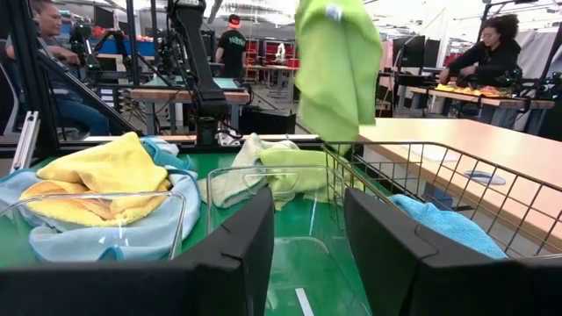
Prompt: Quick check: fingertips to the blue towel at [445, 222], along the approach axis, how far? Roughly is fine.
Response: Projected onto the approach axis, the distance from the fingertips to the blue towel at [445, 222] comes to 7 in.

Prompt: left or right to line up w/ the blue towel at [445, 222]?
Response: Measured against the claw, the blue towel at [445, 222] lies right.

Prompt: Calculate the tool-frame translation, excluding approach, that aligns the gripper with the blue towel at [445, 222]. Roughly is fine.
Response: The in-plane displacement from the gripper axis to the blue towel at [445, 222] amounts to 7 in right and 5 in down.

